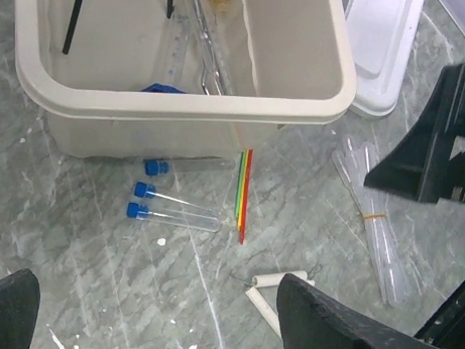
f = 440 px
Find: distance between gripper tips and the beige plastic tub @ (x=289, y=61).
266 millimeters.
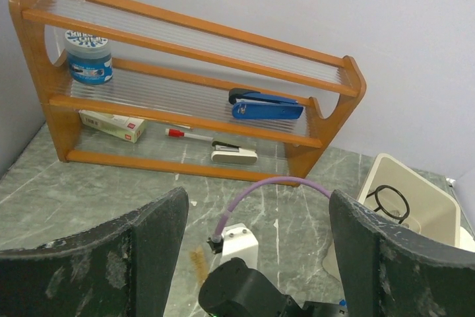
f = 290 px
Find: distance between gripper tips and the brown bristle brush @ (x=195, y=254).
417 millimeters.
